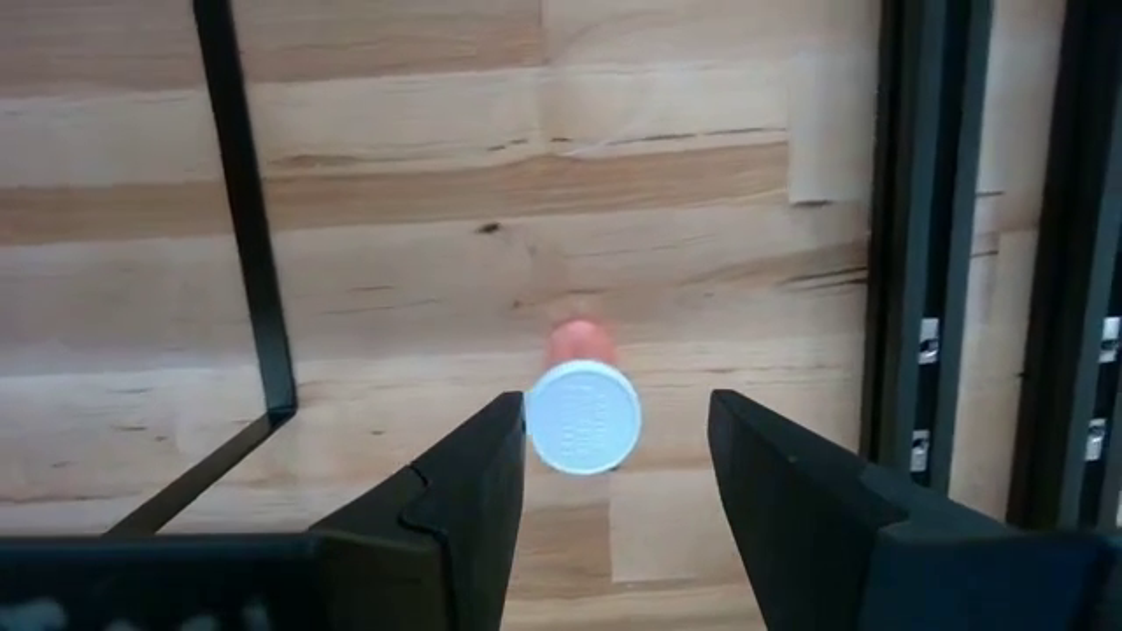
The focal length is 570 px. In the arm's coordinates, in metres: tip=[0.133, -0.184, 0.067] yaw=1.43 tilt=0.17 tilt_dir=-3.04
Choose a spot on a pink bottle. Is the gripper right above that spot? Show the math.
Pink bottle: at (584, 409)
Where the gripper would land: (624, 389)
Error right in the picture ≈ -0.008 m
Error up in the picture ≈ -0.004 m
Picture right, in the arm's axes = (cos(yaw), sin(yaw)) = (cos(1.43), sin(1.43)) = (0.140, 0.990)
Picture up, in the arm's axes = (-sin(yaw), cos(yaw)) = (-0.990, 0.140)
Move = error right * picture right + error up * picture up = -0.008 * (0.140, 0.990) + (-0.004) * (-0.990, 0.140) = (0.003, -0.008) m
Goal = tip + move = (0.133, -0.184) + (0.003, -0.008) = (0.136, -0.192) m
Distance to move = sqrt(0.003^2 + (-0.008)^2) = 0.009 m
Lined up (within 0.02 m)? 0.009 < 0.02, so yes
